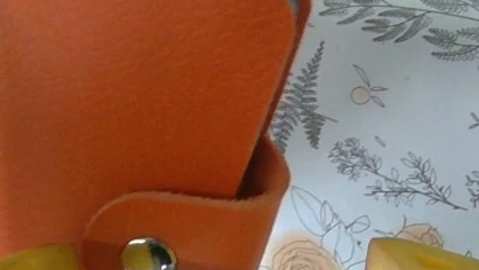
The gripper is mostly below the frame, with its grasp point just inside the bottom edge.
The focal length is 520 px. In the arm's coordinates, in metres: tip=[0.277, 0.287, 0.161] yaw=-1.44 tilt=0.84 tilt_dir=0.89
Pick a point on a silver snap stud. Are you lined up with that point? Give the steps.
Silver snap stud: at (148, 259)
Spot straight below the gripper: (224, 266)
Gap right in the image ≈ -0.009 m
Gap up in the image ≈ 0.002 m
Image right, in the arm's axes = (cos(yaw), sin(yaw)) = (cos(-1.44), sin(-1.44)) = (0.130, -0.991)
Image up, in the arm's axes = (-sin(yaw), cos(yaw)) = (0.991, 0.130)
Move = gap right × image right + gap up × image up = -0.009 × (0.130, -0.991) + 0.002 × (0.991, 0.130) = (0.001, 0.009) m
Goal = tip + move = (0.277, 0.287) + (0.001, 0.009) = (0.278, 0.296) m
Distance to move = √(0.001² + 0.009²) = 0.009 m
Lined up (within 0.02 m)? 0.009 < 0.02, so yes
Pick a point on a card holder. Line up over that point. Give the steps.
Card holder: at (92, 54)
Spot straight below the gripper: (224, 266)
Gap right in the image ≈ -0.007 m
Gap up in the image ≈ 0.036 m
Image right, in the arm's axes = (cos(yaw), sin(yaw)) = (cos(-1.44), sin(-1.44)) = (0.130, -0.991)
Image up, in the arm's axes = (-sin(yaw), cos(yaw)) = (0.991, 0.130)
Move = gap right × image right + gap up × image up = -0.007 × (0.130, -0.991) + 0.036 × (0.991, 0.130) = (0.035, 0.012) m
Goal = tip + move = (0.277, 0.287) + (0.035, 0.012) = (0.312, 0.299) m
Distance to move = √(0.035² + 0.012²) = 0.037 m
Already lined up (within 0.02 m)? 0.037 ≥ 0.02, so no
